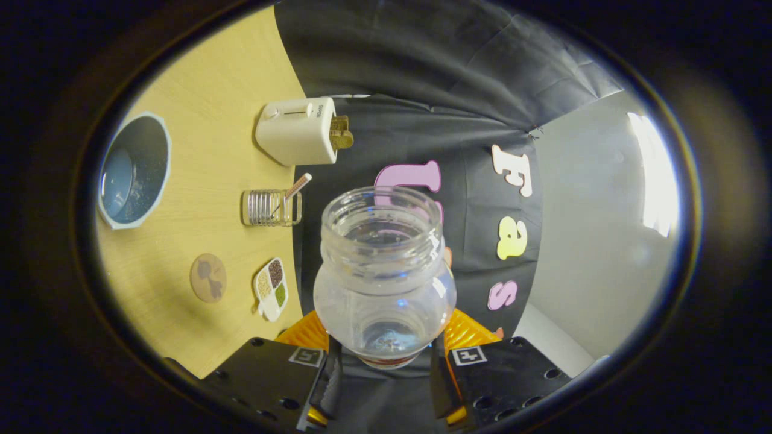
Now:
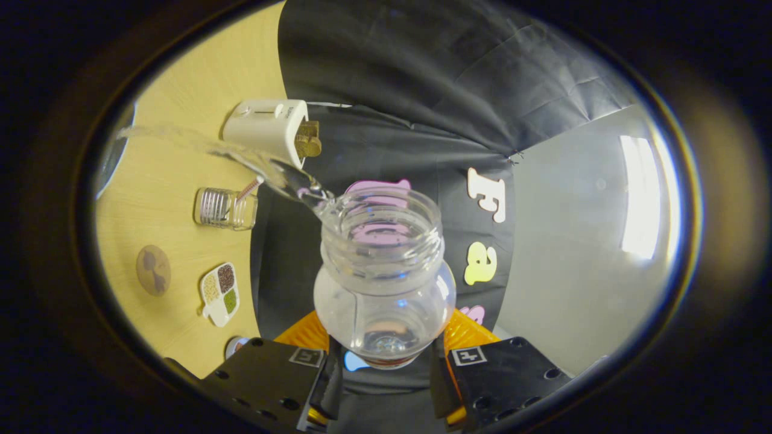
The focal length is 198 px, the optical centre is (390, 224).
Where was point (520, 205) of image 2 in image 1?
[545, 178]
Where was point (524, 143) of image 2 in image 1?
[542, 118]
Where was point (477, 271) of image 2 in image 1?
[509, 245]
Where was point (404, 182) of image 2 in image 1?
[432, 163]
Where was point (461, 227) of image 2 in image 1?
[490, 203]
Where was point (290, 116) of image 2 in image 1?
[322, 114]
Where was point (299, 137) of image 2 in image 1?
[332, 132]
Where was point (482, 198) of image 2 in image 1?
[508, 173]
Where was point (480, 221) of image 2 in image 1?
[509, 196]
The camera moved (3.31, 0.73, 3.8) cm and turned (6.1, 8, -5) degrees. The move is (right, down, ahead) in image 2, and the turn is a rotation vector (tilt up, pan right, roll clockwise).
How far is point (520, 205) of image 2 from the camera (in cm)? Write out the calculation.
In image 1: (545, 178)
Lens distortion: too large to triangulate
Depth ~ 122.8 cm
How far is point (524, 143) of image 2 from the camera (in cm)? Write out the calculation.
In image 1: (542, 118)
Lens distortion: too large to triangulate
Depth ~ 96.8 cm
